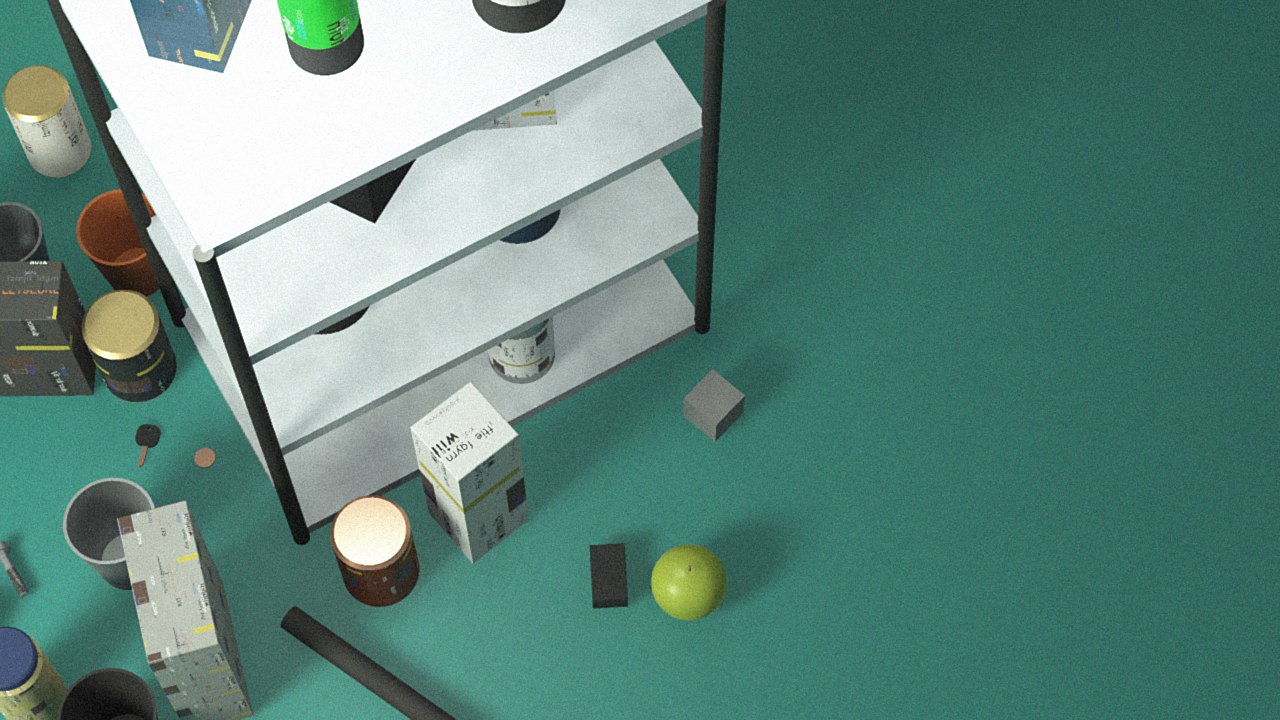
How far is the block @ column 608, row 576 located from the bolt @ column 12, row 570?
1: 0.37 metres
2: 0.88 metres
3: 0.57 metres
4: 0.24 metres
3
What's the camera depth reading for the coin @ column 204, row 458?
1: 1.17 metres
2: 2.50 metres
2
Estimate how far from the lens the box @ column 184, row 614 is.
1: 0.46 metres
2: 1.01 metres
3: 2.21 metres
3
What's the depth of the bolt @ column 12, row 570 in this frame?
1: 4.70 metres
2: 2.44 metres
2
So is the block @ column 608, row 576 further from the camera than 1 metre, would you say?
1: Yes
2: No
1
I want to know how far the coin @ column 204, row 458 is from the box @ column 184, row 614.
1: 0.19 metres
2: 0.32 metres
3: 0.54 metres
2
